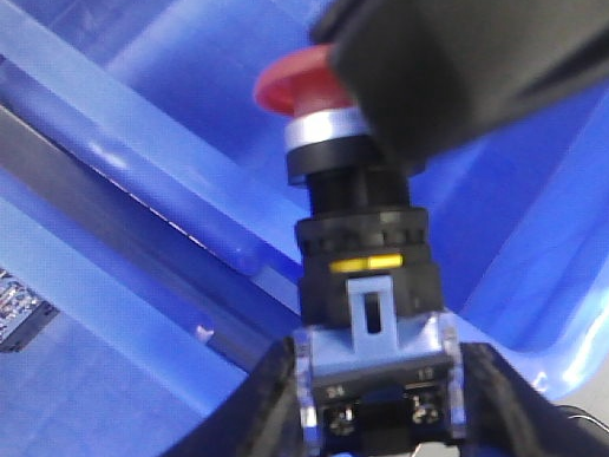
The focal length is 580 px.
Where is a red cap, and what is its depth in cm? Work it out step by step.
Position in the image: (298, 85)
Edges: (291, 54), (306, 113)
Span in the image = sqrt((306 - 291)^2 + (113 - 54)^2) = 61 px
Actual span ≈ 1.2 cm
Depth = focal length * actual span / span in the image = 580 * 1.2 / 61 = 11.4 cm
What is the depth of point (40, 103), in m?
0.196
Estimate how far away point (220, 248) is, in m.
0.202
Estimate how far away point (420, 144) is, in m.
0.101
